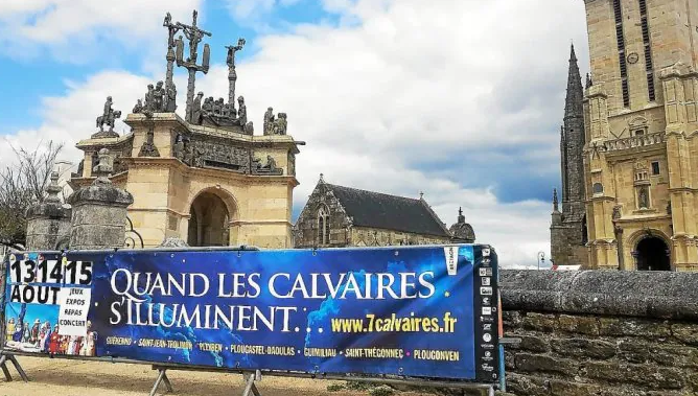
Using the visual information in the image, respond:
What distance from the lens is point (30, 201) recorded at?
24250 millimetres

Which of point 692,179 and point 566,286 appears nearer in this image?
point 566,286

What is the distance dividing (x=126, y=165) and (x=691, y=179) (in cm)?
4198

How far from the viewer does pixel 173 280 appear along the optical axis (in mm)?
6005

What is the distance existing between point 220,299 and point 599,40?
5123 cm

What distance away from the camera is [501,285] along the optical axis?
19.0 feet

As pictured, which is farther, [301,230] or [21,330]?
[301,230]

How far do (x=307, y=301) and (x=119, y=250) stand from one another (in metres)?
2.60

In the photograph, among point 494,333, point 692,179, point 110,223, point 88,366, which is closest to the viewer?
point 494,333

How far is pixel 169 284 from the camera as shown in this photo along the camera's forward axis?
602 centimetres

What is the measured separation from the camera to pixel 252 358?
5.49 meters

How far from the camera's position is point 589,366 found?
504 cm

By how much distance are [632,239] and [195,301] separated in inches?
1755

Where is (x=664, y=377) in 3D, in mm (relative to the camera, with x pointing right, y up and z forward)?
(2858, -1631, 4683)

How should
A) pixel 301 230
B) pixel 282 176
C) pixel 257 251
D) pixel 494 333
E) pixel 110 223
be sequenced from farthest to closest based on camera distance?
pixel 301 230
pixel 282 176
pixel 110 223
pixel 257 251
pixel 494 333

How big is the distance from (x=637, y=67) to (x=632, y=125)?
5.30m

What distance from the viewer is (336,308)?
17.3 feet

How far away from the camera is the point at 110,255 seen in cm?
637

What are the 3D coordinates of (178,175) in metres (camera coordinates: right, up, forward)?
(-4.59, 0.62, 13.83)

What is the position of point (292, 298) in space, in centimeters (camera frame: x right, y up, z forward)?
(-60, -106, 545)

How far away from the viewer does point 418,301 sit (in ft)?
16.3

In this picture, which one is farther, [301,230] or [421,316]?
[301,230]

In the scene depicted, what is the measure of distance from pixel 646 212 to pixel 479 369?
4408 cm
